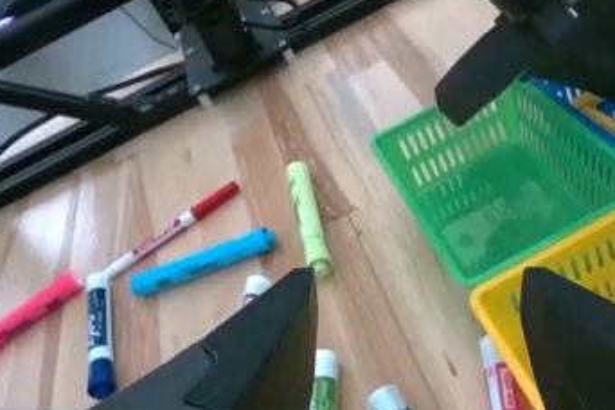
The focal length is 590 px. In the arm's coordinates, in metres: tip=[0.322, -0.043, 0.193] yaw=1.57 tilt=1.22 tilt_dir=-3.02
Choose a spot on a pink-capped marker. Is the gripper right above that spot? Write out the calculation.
Pink-capped marker: at (508, 405)
Where the gripper would land: below the image
Offset right in the image ≈ -0.002 m
Offset up in the image ≈ 0.072 m
Image right, in the arm's axes = (cos(yaw), sin(yaw)) = (cos(1.57), sin(1.57)) = (0.001, 1.000)
Image up, in the arm's axes = (-sin(yaw), cos(yaw)) = (-1.000, 0.001)
Move = offset right × image right + offset up × image up = -0.002 × (0.001, 1.000) + 0.072 × (-1.000, 0.001) = (-0.072, -0.002) m
Target = tip + move = (0.322, -0.043) + (-0.072, -0.002) = (0.250, -0.045) m
Distance to move = √((-0.072)² + (-0.002)²) = 0.072 m
Lined up (within 0.02 m)? 0.072 ≥ 0.02, so no
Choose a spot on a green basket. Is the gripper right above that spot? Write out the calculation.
Green basket: at (508, 180)
Where the gripper would land: below the image
Offset right in the image ≈ 0.027 m
Offset up in the image ≈ 0.239 m
Image right, in the arm's axes = (cos(yaw), sin(yaw)) = (cos(1.57), sin(1.57)) = (0.001, 1.000)
Image up, in the arm's axes = (-sin(yaw), cos(yaw)) = (-1.000, 0.001)
Move = offset right × image right + offset up × image up = 0.027 × (0.001, 1.000) + 0.239 × (-1.000, 0.001) = (-0.239, 0.027) m
Target = tip + move = (0.322, -0.043) + (-0.239, 0.027) = (0.083, -0.016) m
Distance to move = √((-0.239)² + 0.027²) = 0.241 m
Lined up (within 0.02 m)? 0.241 ≥ 0.02, so no
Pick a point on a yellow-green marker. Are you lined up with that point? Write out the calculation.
Yellow-green marker: at (303, 198)
Where the gripper would land: below the image
Offset right in the image ≈ -0.126 m
Offset up in the image ≈ 0.263 m
Image right, in the arm's axes = (cos(yaw), sin(yaw)) = (cos(1.57), sin(1.57)) = (0.001, 1.000)
Image up, in the arm's axes = (-sin(yaw), cos(yaw)) = (-1.000, 0.001)
Move = offset right × image right + offset up × image up = -0.126 × (0.001, 1.000) + 0.263 × (-1.000, 0.001) = (-0.263, -0.126) m
Target = tip + move = (0.322, -0.043) + (-0.263, -0.126) = (0.059, -0.169) m
Distance to move = √((-0.263)² + (-0.126)²) = 0.292 m
Lined up (within 0.02 m)? 0.292 ≥ 0.02, so no
